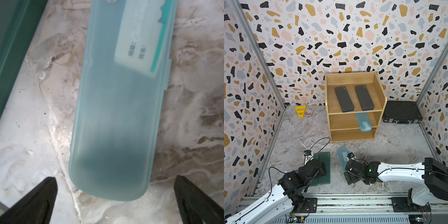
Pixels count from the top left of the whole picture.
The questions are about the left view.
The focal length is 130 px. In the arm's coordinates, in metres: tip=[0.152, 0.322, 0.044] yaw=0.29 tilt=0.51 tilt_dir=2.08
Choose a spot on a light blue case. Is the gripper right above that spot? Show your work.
Light blue case: pixel (114, 116)
Going straight down, the gripper lands at: (119, 173)
Error right in the picture: about -0.005 m
Error up in the picture: about 0.047 m
Picture right, in the arm's axes = (cos(yaw), sin(yaw)) = (cos(0.29), sin(0.29)) = (0.958, 0.286)
Picture up, in the arm's axes = (-sin(yaw), cos(yaw)) = (-0.286, 0.958)
Move = error right * picture right + error up * picture up = -0.005 * (0.958, 0.286) + 0.047 * (-0.286, 0.958) = (-0.018, 0.044) m
New position = tip + move = (0.152, 0.322) + (-0.018, 0.044) = (0.134, 0.366) m
Length of the move = sqrt((-0.018)^2 + 0.044^2) = 0.048 m
Lined up (within 0.02 m)? 0.048 >= 0.02, so no
